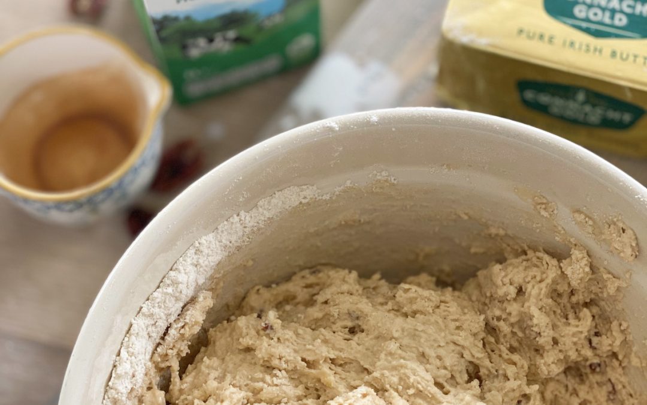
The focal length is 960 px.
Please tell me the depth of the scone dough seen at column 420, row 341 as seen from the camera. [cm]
36.7
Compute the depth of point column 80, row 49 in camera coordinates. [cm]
48.4
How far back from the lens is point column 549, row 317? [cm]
36.7
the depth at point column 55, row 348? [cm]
48.2
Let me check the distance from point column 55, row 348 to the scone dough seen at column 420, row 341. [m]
0.208
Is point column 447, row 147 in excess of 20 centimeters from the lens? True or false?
true
